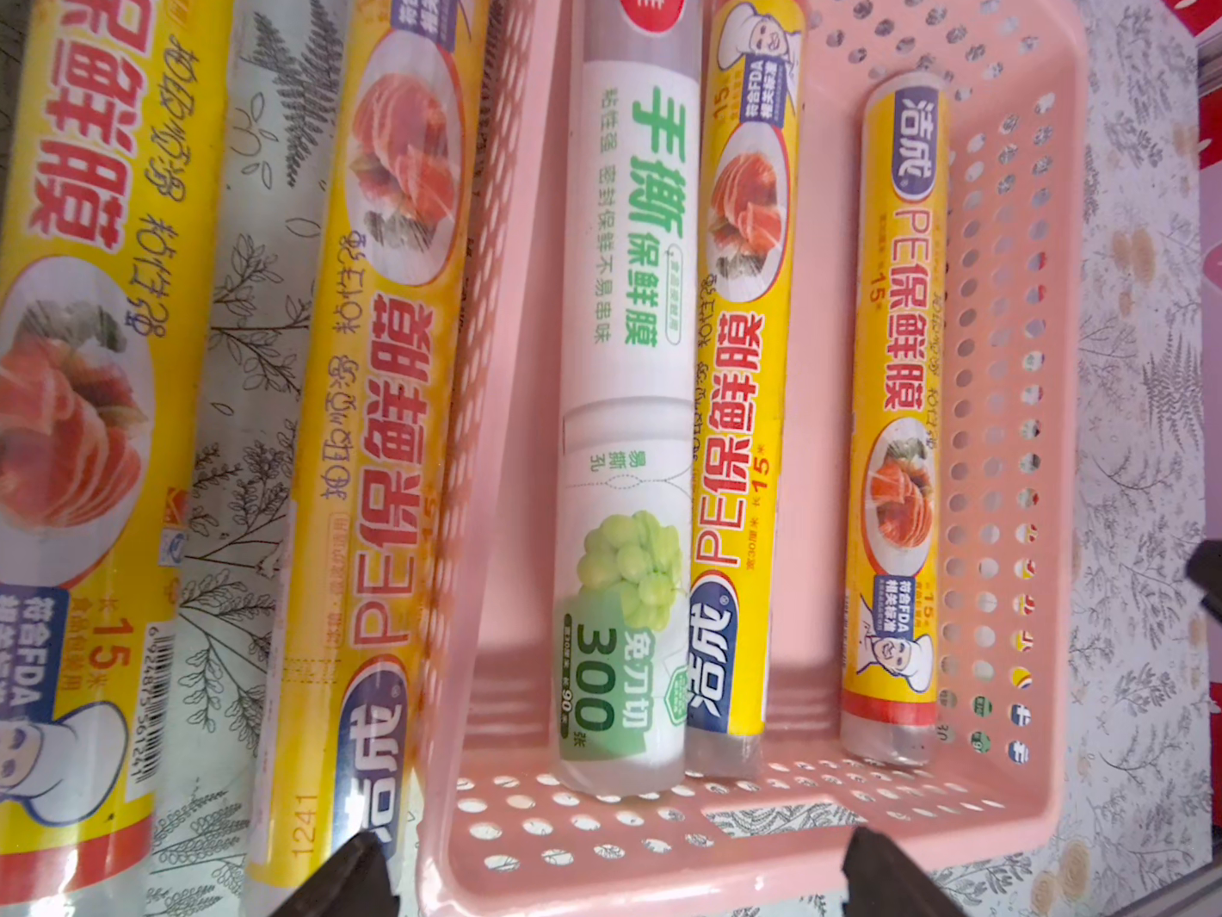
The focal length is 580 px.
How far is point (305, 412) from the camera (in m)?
0.161
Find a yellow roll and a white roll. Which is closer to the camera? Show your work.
Yellow roll: at (743, 390), depth ≈ 21.6 cm
White roll: at (624, 438), depth ≈ 18.4 cm
Comparison: 18.4 < 21.6
Closer to the camera: white roll
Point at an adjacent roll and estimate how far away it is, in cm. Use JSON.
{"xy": [367, 438], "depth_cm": 15.8}
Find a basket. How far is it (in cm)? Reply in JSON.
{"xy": [1000, 347], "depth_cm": 27.0}
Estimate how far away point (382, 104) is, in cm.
16.3
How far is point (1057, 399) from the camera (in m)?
0.249
